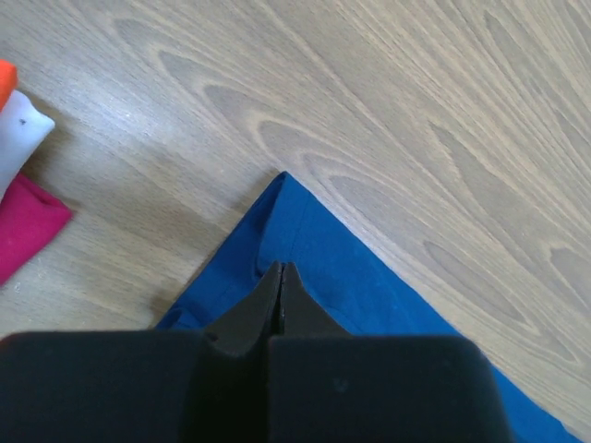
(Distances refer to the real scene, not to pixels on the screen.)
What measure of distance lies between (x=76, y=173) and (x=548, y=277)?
15.58 inches

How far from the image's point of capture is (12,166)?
0.468ft

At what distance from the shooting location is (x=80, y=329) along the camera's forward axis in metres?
0.191

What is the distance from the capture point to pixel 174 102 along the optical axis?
193 mm

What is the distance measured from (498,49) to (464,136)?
0.072 m

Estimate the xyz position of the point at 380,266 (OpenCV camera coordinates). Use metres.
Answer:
(0.060, 0.029, 0.261)

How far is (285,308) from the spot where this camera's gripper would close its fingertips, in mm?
55

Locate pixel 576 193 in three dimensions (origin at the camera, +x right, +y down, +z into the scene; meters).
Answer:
(0.266, -0.031, 0.341)

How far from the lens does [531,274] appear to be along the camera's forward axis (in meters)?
0.332

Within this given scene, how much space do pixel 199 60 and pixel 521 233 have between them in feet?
0.973

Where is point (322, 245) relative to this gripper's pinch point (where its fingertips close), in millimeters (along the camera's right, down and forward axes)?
(23, -6, 88)

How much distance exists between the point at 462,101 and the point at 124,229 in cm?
24.8

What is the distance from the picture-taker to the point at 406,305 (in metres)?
0.275

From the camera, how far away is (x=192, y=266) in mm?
209

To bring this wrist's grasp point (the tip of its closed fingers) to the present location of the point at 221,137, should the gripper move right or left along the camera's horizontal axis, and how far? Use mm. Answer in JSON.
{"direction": "left", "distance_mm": 37}

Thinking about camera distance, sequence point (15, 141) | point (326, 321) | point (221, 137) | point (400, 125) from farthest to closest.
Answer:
point (400, 125), point (221, 137), point (15, 141), point (326, 321)

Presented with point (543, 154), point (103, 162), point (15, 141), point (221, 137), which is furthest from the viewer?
point (543, 154)

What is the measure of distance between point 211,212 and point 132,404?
18.5 cm

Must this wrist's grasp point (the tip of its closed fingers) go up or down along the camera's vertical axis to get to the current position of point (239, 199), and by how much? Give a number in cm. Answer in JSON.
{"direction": "up", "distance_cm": 3.4}

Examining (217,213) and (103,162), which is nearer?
(103,162)

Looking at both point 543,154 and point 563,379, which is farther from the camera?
point 563,379

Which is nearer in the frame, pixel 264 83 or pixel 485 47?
pixel 264 83

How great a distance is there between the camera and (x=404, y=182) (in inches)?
10.20

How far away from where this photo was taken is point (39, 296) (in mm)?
181

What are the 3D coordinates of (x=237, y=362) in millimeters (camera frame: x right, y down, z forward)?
(-7, 16, 43)

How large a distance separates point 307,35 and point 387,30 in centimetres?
5.8

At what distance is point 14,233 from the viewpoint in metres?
0.158
